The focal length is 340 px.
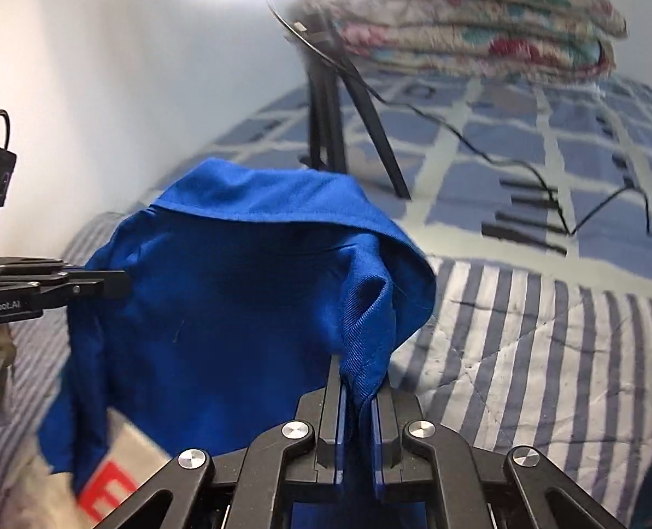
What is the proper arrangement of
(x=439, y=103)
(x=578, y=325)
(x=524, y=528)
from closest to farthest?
(x=524, y=528)
(x=578, y=325)
(x=439, y=103)

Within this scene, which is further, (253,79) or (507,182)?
(253,79)

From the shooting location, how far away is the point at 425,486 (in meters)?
0.062

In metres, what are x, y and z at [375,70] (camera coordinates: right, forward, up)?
(0.113, 0.736, 0.483)

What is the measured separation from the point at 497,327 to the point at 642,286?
0.575 ft

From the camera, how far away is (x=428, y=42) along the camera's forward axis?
63.0 centimetres

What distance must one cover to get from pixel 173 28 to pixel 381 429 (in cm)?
70.8

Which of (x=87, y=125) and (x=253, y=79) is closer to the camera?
(x=87, y=125)

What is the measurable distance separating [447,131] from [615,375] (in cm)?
40.6

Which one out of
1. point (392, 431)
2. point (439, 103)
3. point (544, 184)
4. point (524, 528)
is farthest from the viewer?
point (439, 103)

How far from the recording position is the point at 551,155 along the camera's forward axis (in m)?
0.372

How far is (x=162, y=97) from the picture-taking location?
0.524m

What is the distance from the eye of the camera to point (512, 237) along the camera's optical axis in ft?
0.921

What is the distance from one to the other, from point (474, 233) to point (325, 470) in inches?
10.87

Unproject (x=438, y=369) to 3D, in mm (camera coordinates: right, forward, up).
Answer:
(67, 188, -63)

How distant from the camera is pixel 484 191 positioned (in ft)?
1.117

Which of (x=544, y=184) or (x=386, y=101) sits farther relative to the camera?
(x=386, y=101)

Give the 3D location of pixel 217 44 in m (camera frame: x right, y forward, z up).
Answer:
(-0.244, 0.588, 0.471)

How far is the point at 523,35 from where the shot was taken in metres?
0.520

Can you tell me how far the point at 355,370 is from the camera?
99 mm

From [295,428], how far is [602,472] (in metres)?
0.172

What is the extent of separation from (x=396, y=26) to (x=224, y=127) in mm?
460

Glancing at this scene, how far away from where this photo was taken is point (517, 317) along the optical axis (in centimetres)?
19.7
